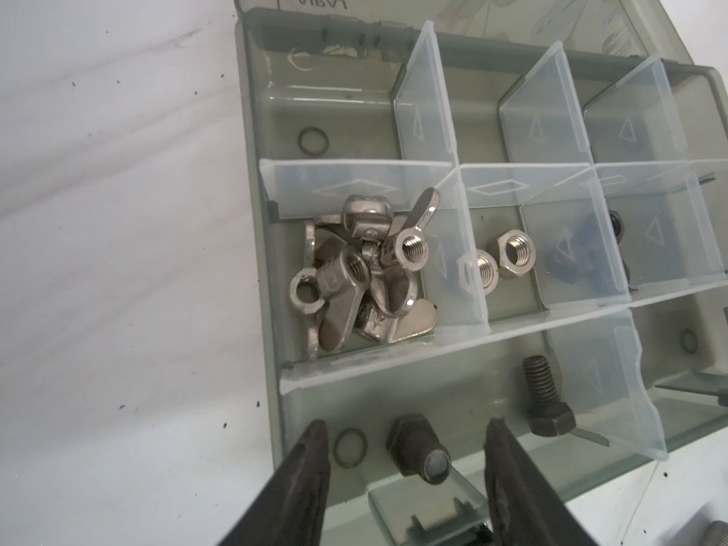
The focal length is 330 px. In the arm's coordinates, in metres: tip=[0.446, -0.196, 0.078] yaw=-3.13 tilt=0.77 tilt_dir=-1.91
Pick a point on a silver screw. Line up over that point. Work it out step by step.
Silver screw: at (726, 535)
Going straight down, the gripper lands at: (360, 402)
Gap right in the image ≈ 0.221 m
Gap up in the image ≈ -0.082 m
Image right, in the arm's axes = (cos(yaw), sin(yaw)) = (cos(-3.13), sin(-3.13)) = (-1.000, -0.012)
Image up, in the arm's axes = (-sin(yaw), cos(yaw)) = (0.012, -1.000)
Move = gap right × image right + gap up × image up = 0.221 × (-1.000, -0.012) + (-0.082) × (0.012, -1.000) = (-0.222, 0.079) m
New position = tip + move = (0.446, -0.196) + (-0.222, 0.079) = (0.224, -0.117) m
Length of the move = √((-0.222)² + 0.079²) = 0.236 m
Lined up already (within 0.02 m)? 0.236 ≥ 0.02, so no
